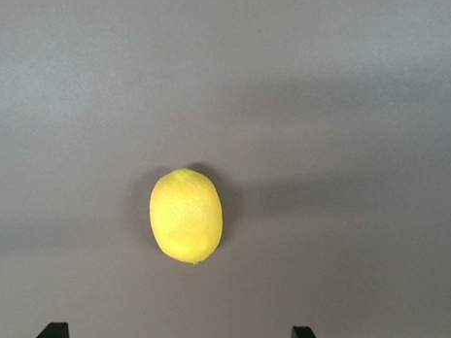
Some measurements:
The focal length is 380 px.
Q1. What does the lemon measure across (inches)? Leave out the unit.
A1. 2.5

